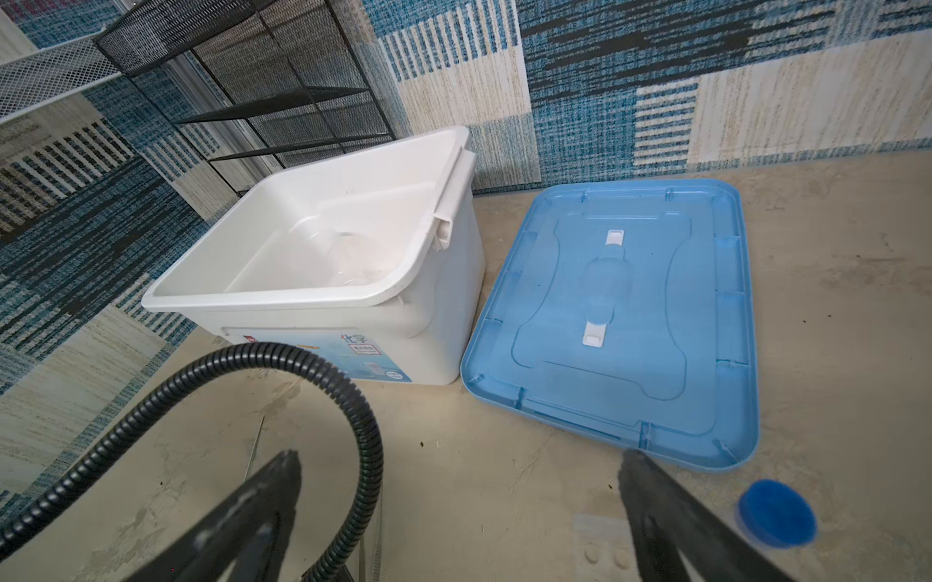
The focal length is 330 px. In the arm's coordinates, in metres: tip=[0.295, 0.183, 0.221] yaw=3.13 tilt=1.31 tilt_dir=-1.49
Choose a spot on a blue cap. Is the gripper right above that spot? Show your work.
Blue cap: at (774, 512)
Going straight down, the gripper lands: below the image
Offset right in the image: about 0.089 m
Offset up in the image: about -0.006 m (as if seen from straight overhead; perspective puts the point's pixel above the landing spot)
Image right, in the arm's axes = (cos(yaw), sin(yaw)) = (cos(3.13), sin(3.13)) = (-1.000, 0.012)
Image up, in the arm's axes = (-sin(yaw), cos(yaw)) = (-0.012, -1.000)
Move = offset right * image right + offset up * image up = 0.089 * (-1.000, 0.012) + (-0.006) * (-0.012, -1.000) = (-0.089, 0.007) m
New position = tip + move = (0.295, 0.183) + (-0.089, 0.007) = (0.206, 0.190) m
Distance to move = sqrt((-0.089)^2 + 0.007^2) = 0.089 m
Lined up (within 0.02 m)? 0.089 >= 0.02, so no
